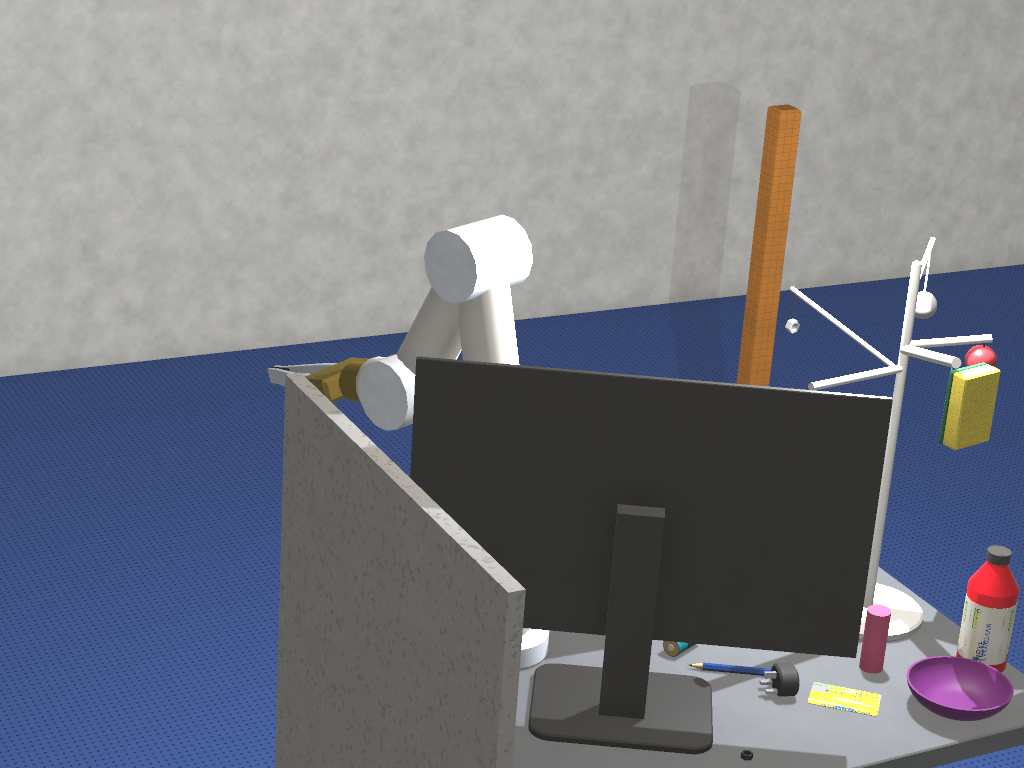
Query: So how far away from us is pixel <458, 211> in this picture (meters)? Number only.
Result: 5.65
Query: Depth reading at the bowl at <959, 687> (meters)? Number only.
Result: 2.80
Query: What's the z-distance of pixel <566, 734> from the camera (meters)? Number only.
Result: 2.63
Query: Distance of the card at <844, 699> from the lens (meters)? Number only.
Result: 2.76
